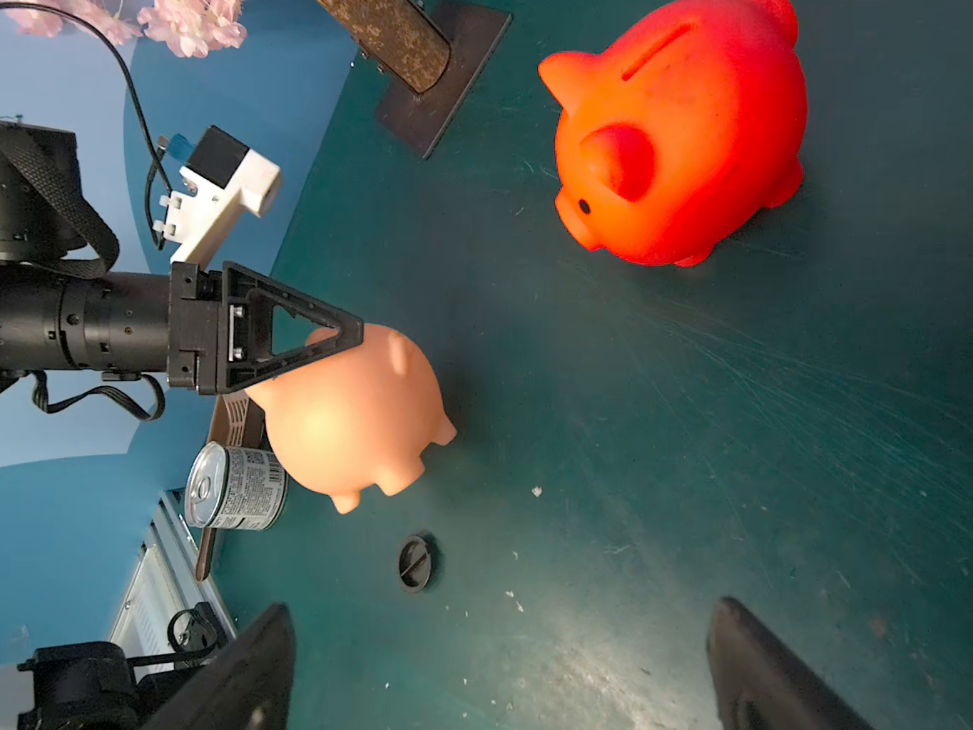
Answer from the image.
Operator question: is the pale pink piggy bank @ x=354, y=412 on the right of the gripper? No.
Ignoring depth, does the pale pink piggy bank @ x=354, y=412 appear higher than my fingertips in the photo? Yes.
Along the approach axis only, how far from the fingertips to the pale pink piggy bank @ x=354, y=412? 180 mm.
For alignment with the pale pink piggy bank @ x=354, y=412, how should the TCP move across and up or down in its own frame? 80 mm to the left; 59 mm down.
